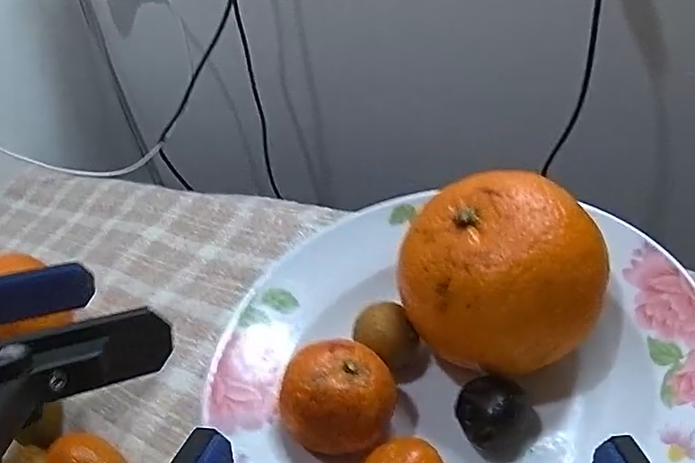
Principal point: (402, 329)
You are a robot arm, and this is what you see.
### Suppose the camera sits at the origin with axes x right, y up, z backward. Where, in m, is the tangerine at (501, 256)?
0.028, 0.012, -0.164

